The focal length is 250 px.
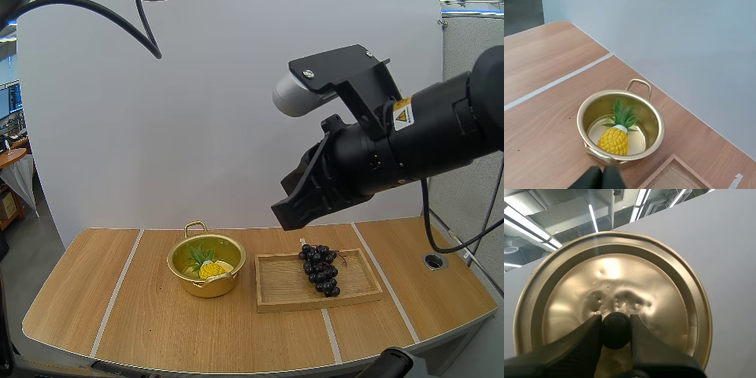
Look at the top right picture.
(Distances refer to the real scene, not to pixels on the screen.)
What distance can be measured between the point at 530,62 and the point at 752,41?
1.659 ft

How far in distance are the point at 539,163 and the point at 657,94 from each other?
1.075 feet

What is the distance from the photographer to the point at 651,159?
1.644ft

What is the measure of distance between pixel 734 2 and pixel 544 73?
0.442m

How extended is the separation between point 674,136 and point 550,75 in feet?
1.098

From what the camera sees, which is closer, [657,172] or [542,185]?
[542,185]

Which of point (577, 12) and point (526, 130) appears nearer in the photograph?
point (526, 130)

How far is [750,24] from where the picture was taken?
42.8 centimetres

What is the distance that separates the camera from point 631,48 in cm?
65.5

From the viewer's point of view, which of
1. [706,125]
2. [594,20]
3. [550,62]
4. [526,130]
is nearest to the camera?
[526,130]

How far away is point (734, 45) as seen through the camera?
1.520ft

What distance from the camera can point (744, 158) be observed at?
0.544m

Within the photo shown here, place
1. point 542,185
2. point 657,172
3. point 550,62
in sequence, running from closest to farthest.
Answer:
point 542,185, point 657,172, point 550,62

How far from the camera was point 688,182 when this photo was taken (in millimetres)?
469

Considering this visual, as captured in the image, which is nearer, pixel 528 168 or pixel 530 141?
pixel 528 168

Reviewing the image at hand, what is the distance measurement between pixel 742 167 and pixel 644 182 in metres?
0.235

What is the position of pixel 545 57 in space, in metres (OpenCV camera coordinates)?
(-0.221, -0.096, 0.656)

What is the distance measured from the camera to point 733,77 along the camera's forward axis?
0.493 m

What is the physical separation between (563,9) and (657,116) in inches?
19.59

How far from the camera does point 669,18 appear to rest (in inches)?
21.04

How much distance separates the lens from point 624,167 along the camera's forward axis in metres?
0.475

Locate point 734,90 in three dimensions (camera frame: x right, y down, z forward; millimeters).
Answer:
(213, -8, 505)

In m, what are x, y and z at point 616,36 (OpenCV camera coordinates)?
(-0.036, -0.155, 0.674)
